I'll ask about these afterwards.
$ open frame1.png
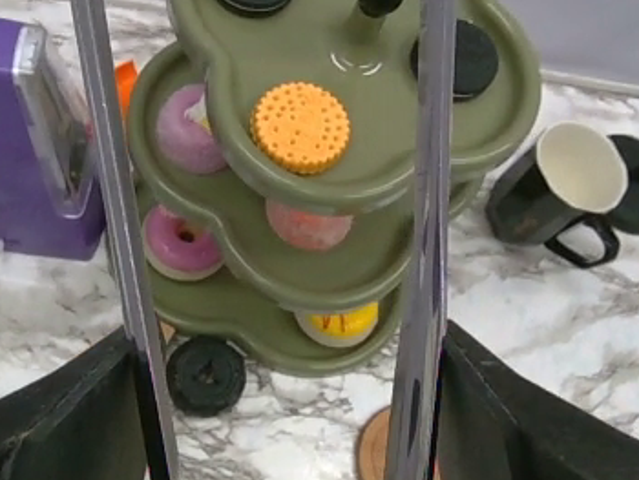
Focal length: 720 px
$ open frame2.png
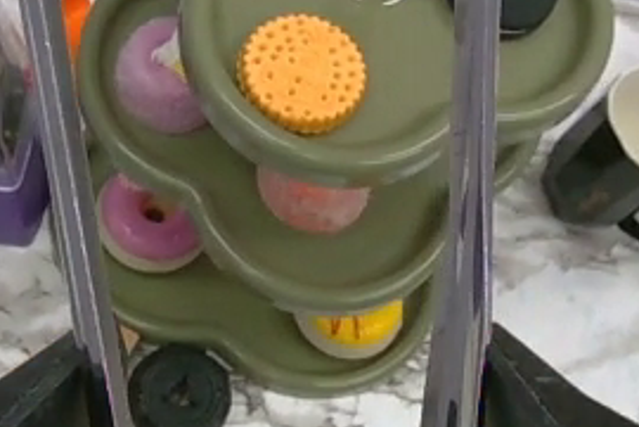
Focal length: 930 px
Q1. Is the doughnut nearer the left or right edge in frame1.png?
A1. left

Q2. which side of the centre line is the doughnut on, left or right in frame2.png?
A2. left

